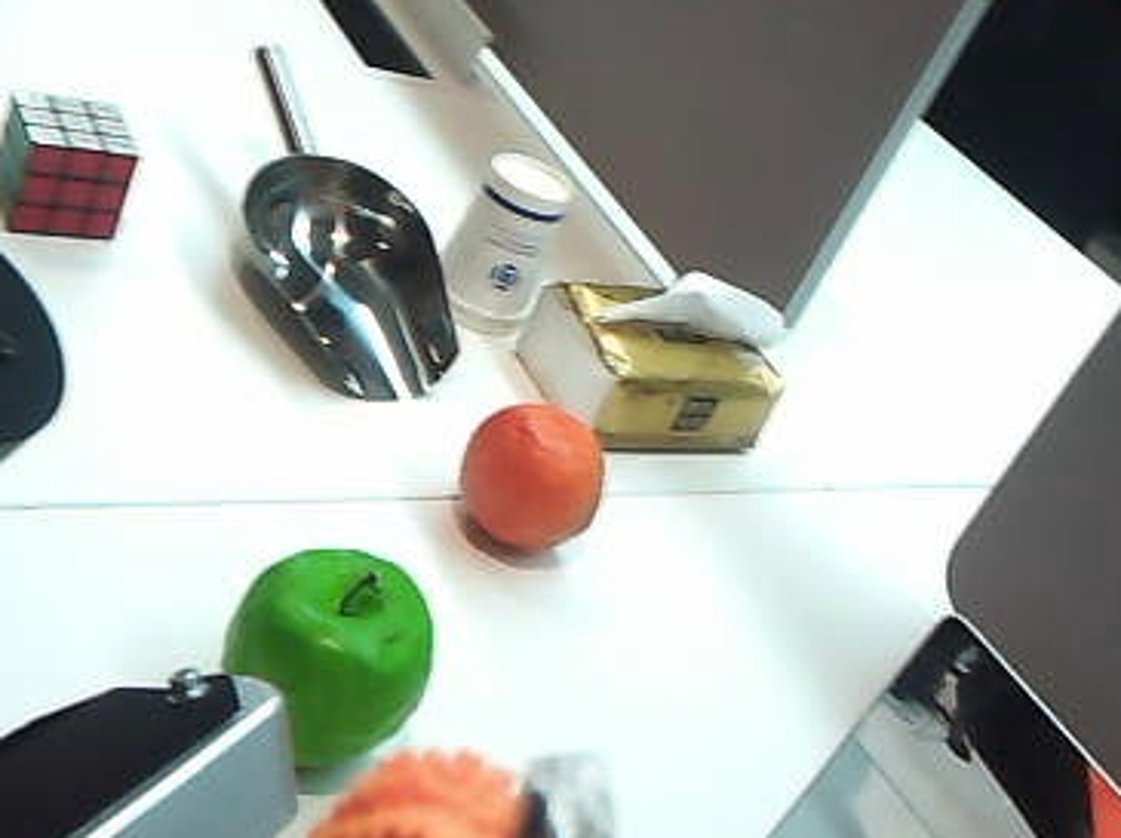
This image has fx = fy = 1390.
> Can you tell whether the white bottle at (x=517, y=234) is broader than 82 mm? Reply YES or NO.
NO
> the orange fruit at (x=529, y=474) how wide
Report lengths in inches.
about 2.8 in
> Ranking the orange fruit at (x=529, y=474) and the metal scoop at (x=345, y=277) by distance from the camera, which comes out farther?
the metal scoop
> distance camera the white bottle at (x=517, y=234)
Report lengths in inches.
about 33.9 in
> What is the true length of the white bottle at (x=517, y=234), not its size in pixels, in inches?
about 4.6 in
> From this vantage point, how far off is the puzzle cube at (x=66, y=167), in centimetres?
about 75.2 cm
